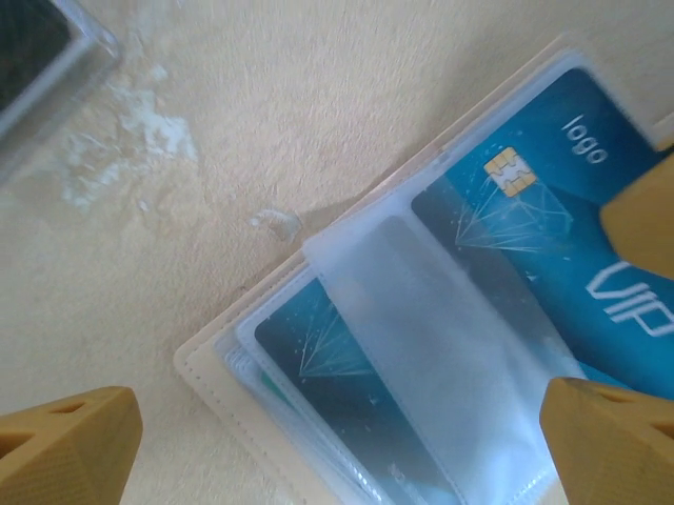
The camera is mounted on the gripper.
Input: The cards at (590, 263), left of the hand or right of it?
Output: right
Input: gripper pushed 1.7 centimeters where it points... still short of the cards at (590, 263)?
Output: yep
Input: up/down in my cam frame to face the cards at (590, 263)
Output: up
